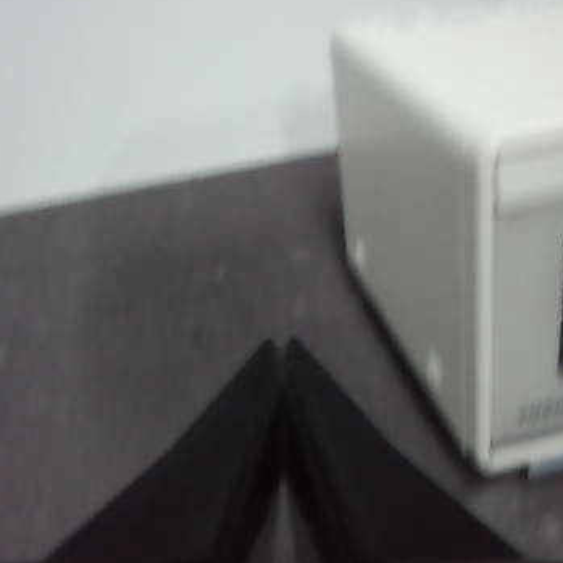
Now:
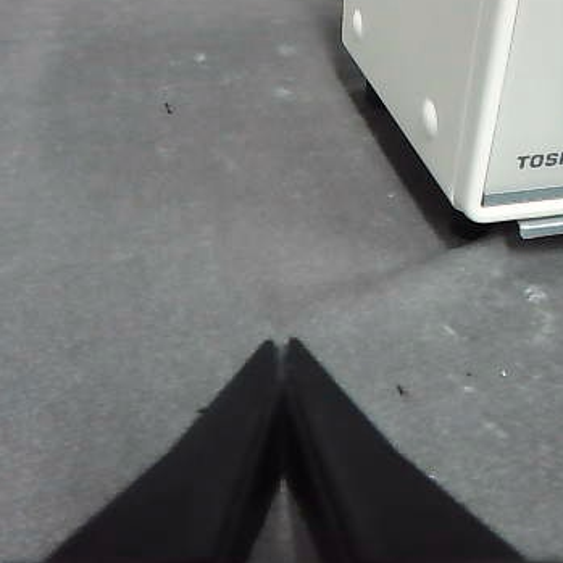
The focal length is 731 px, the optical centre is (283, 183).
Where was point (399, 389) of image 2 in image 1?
out of view
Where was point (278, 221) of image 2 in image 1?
hidden
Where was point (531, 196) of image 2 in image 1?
[534, 437]
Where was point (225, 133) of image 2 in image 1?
hidden
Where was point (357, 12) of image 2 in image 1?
[359, 241]
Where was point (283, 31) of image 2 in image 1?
[292, 232]
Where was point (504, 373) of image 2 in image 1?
out of view
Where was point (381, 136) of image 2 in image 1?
[394, 352]
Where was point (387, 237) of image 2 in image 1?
hidden
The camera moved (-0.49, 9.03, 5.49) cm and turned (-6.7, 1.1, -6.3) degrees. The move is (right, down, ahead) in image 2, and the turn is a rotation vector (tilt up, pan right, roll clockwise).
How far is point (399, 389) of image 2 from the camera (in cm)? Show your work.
Match in image 1: out of view, so can't triangulate
Estimated depth ≈ 27.7 cm
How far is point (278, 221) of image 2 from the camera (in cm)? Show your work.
Match in image 1: hidden, so can't triangulate
Estimated depth ≈ 36.8 cm
